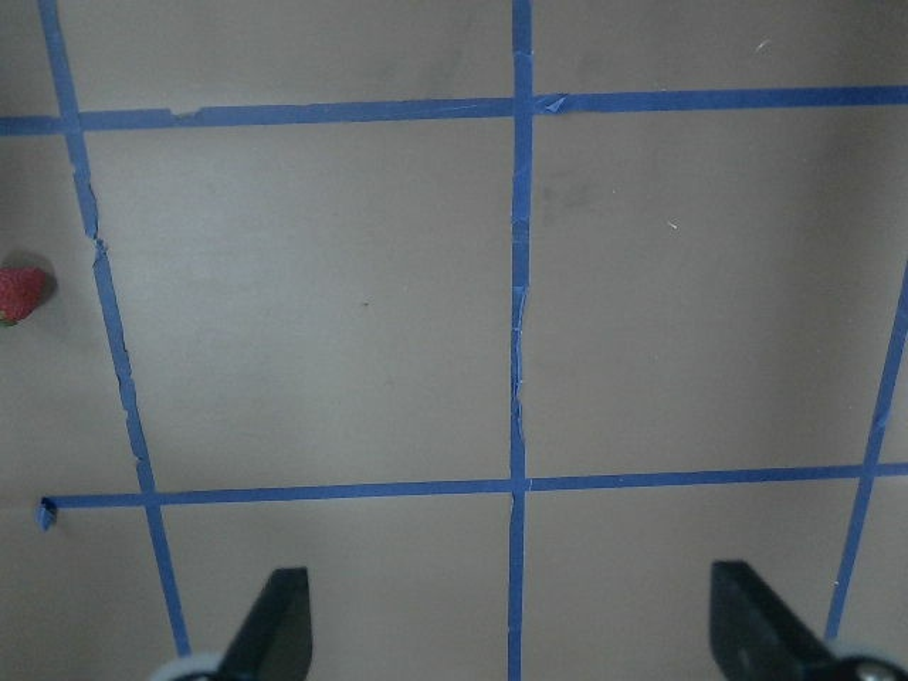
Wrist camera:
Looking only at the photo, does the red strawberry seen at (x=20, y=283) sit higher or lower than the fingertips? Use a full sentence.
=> In the photo, the red strawberry seen at (x=20, y=283) appears higher than the fingertips.
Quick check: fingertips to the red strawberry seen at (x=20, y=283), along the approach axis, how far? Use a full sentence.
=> Projected onto the approach axis, the distance from the fingertips to the red strawberry seen at (x=20, y=283) comes to 0.207 metres.
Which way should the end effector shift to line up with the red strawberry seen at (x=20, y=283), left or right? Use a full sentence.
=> To grasp the red strawberry seen at (x=20, y=283), the jaws have to slide left.
